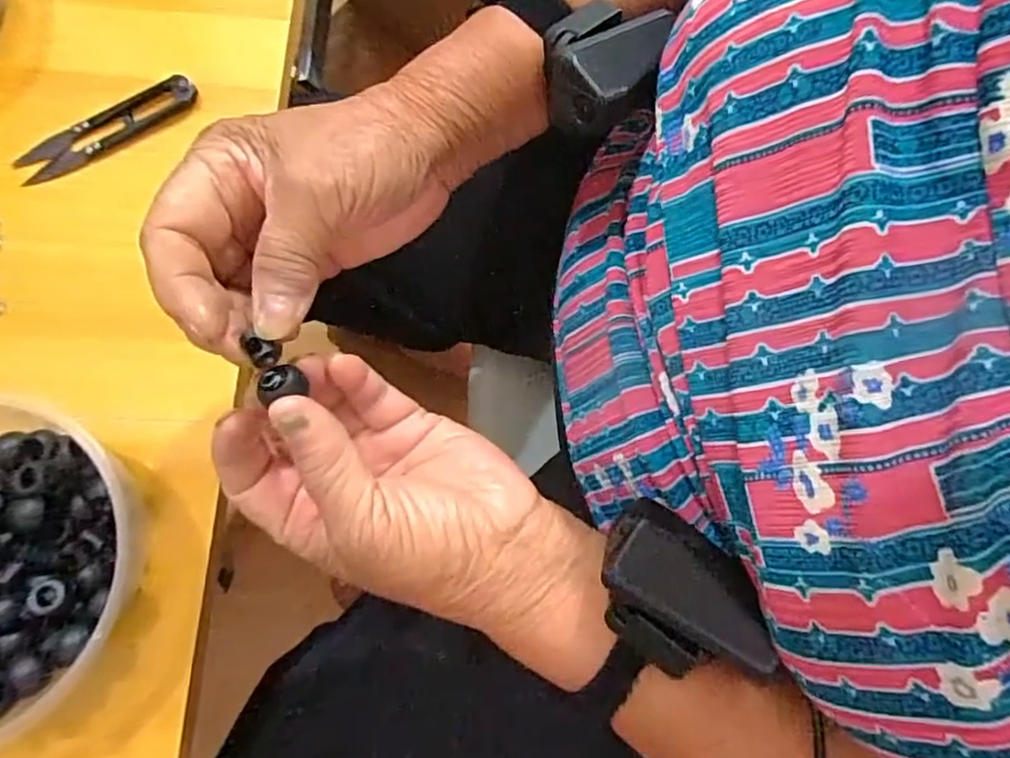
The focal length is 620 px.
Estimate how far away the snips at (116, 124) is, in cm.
35.0
